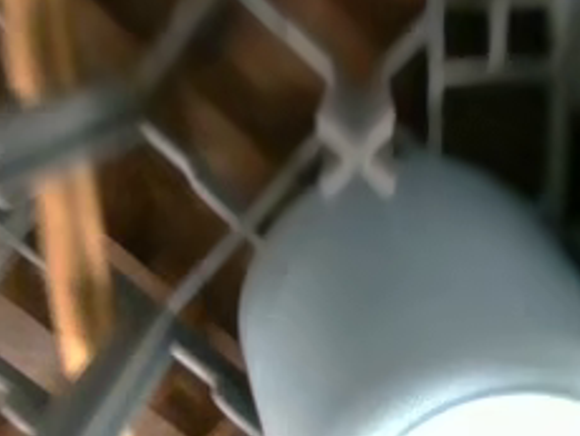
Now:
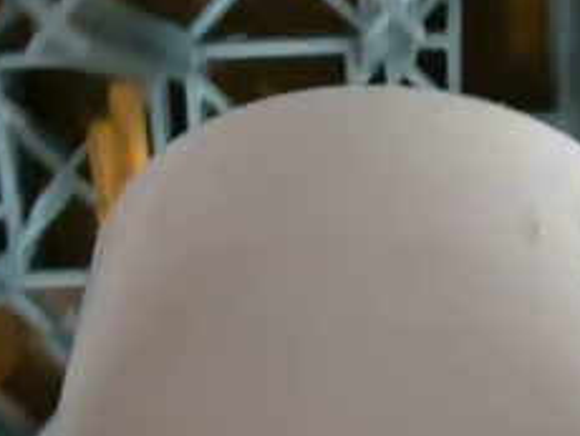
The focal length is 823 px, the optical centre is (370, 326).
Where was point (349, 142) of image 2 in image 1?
moved
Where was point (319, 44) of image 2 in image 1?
out of view
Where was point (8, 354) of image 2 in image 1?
out of view
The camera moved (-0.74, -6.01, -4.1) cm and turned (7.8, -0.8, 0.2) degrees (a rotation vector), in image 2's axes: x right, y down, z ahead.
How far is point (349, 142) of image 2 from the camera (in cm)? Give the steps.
Match in image 1: it moved, so can't triangulate
Depth by eye ≈ 7.8 cm
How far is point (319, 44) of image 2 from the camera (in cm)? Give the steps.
Match in image 1: out of view, so can't triangulate
Depth by eye ≈ 20.2 cm
